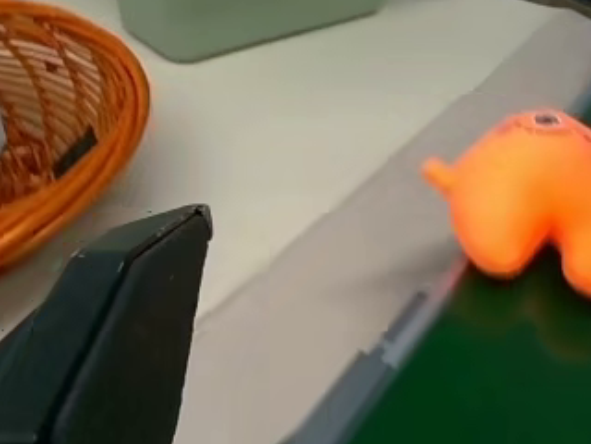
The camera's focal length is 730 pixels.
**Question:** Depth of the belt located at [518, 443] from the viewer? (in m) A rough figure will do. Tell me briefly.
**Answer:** The belt located at [518, 443] sits 0.24 m from the camera.

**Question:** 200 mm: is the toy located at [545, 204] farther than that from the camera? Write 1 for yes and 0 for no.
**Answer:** 1

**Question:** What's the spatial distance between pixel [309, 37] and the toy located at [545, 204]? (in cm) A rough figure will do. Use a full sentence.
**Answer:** The distance separating pixel [309, 37] and the toy located at [545, 204] is roughly 41 cm.

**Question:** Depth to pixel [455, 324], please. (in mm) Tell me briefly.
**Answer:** Pixel [455, 324] lies at roughly 281 mm from the camera.

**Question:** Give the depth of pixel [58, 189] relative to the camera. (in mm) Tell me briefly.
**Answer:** Measured from the camera, pixel [58, 189] is 343 mm away.

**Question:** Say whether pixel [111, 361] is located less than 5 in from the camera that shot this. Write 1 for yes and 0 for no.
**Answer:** 1

